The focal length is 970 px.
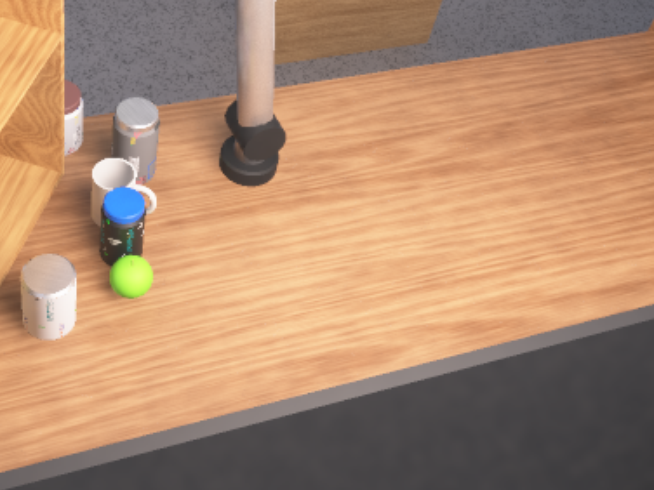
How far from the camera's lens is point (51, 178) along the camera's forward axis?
1500 millimetres

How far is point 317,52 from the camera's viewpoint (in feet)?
9.18

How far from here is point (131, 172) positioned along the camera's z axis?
144.8cm

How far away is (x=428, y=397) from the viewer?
4.182 feet

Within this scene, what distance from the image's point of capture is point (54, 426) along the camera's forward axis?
1.26 metres

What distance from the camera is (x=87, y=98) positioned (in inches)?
100.26

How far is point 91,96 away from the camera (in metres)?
2.55

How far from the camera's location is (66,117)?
1.48 metres

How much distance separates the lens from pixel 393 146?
170.8 centimetres
